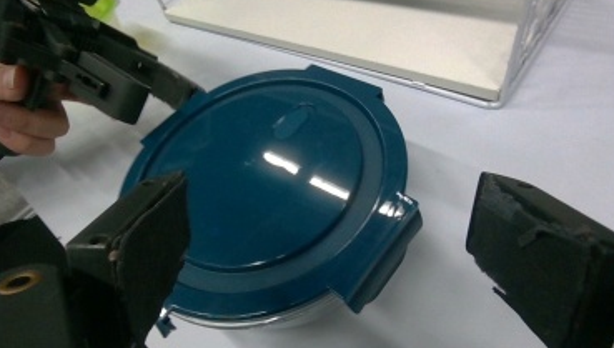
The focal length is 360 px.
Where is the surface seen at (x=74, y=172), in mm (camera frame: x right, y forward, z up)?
(-207, 310, 1)

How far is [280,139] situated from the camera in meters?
0.18

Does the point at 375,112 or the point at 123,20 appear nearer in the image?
the point at 375,112

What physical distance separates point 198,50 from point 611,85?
35.7 centimetres

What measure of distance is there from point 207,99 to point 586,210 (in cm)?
22.0

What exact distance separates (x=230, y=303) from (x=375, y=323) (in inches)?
3.34

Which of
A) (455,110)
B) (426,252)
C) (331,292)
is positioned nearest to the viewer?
(331,292)

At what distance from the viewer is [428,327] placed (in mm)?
181

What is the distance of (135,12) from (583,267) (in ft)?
1.85

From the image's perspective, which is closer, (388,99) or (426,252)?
(426,252)

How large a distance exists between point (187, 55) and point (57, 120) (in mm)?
175

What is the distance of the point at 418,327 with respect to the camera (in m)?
0.18

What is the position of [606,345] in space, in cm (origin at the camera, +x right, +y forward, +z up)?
(5.4, 6.8, -3.1)

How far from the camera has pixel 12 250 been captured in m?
0.34

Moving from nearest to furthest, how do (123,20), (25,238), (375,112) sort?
(375,112)
(25,238)
(123,20)

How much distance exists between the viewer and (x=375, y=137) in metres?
0.17

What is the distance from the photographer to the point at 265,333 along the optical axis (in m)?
0.20

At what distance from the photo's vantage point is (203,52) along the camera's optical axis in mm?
385

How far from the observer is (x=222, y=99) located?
0.701 feet

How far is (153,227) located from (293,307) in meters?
0.07

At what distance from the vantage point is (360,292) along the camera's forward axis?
134 millimetres

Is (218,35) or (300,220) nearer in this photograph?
(300,220)

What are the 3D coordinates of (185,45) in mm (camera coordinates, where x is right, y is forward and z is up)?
(-137, 401, 145)
